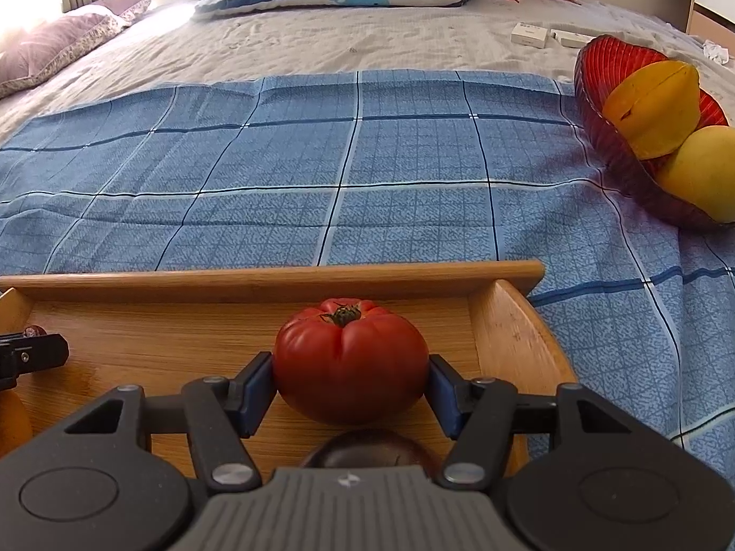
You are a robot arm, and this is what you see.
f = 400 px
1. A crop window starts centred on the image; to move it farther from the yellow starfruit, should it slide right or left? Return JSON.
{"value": "left"}
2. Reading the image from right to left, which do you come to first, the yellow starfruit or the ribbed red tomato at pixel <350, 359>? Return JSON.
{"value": "the yellow starfruit"}
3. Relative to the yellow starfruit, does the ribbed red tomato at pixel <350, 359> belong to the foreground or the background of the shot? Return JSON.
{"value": "the foreground"}
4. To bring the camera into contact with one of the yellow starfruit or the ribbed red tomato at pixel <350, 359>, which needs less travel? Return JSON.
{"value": "the ribbed red tomato"}
